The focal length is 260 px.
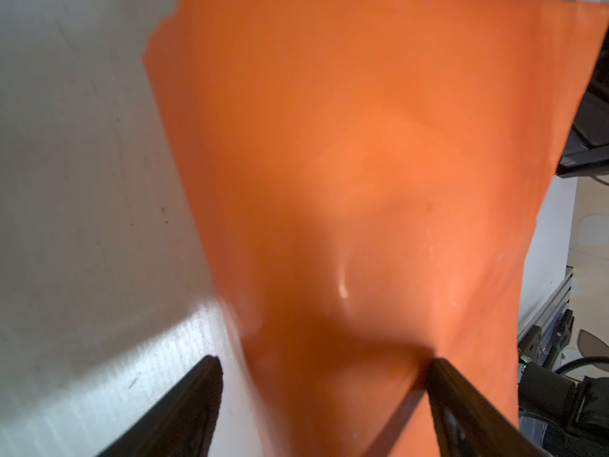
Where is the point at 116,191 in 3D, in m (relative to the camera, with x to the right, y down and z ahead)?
(-0.069, -0.013, 0.101)

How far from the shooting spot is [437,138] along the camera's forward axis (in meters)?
0.06

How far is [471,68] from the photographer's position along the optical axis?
62 millimetres

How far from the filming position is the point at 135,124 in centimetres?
10.0

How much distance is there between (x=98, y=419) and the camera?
0.11 m

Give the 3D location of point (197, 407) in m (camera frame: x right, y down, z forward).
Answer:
(-0.033, 0.052, 0.082)

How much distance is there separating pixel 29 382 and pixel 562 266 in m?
0.70

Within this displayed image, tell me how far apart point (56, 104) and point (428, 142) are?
11.7 cm

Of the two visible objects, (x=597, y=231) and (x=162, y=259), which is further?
(x=597, y=231)

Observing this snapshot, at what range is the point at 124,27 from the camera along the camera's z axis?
0.311 ft

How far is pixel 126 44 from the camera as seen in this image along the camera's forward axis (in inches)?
3.77

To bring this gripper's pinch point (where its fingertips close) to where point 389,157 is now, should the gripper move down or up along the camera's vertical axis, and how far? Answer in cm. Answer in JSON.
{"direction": "up", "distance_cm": 6.7}

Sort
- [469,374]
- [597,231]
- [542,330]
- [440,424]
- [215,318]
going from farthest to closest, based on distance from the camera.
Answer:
[597,231]
[542,330]
[215,318]
[469,374]
[440,424]

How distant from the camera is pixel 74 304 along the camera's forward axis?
0.10 meters

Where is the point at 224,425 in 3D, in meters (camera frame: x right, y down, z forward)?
(-0.041, 0.098, 0.138)

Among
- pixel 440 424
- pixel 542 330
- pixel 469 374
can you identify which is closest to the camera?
pixel 440 424

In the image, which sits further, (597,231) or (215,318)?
(597,231)

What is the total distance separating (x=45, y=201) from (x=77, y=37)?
0.169 ft

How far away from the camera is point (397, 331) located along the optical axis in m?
0.09

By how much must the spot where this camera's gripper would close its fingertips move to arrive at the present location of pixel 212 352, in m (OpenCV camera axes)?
(-0.052, 0.006, 0.035)

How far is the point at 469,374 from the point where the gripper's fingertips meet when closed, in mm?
64

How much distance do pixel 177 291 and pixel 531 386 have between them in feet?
1.46

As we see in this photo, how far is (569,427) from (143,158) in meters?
0.47

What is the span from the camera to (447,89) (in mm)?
60

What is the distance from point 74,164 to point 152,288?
0.05 m

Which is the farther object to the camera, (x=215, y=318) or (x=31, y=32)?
(x=215, y=318)

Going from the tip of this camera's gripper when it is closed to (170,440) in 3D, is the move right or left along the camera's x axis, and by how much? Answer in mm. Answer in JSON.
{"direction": "left", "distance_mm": 42}
